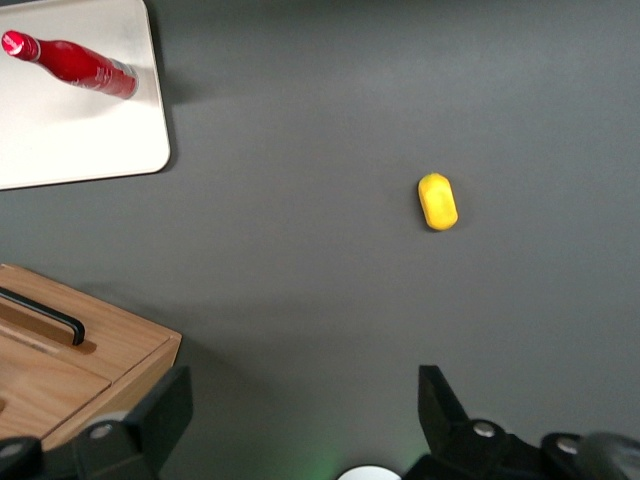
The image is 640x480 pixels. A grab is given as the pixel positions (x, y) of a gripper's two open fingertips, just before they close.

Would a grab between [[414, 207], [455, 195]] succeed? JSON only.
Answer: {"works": true}

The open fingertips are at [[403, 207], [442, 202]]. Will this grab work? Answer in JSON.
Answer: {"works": false, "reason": "finger_hits_object"}

